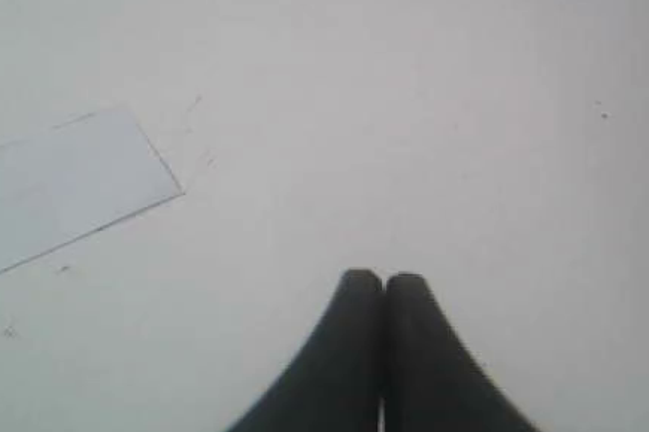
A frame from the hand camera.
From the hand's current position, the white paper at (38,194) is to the left.
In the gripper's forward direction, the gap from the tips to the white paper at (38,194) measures 275 millimetres.
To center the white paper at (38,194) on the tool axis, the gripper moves 189 millimetres to the left and 107 millimetres down.
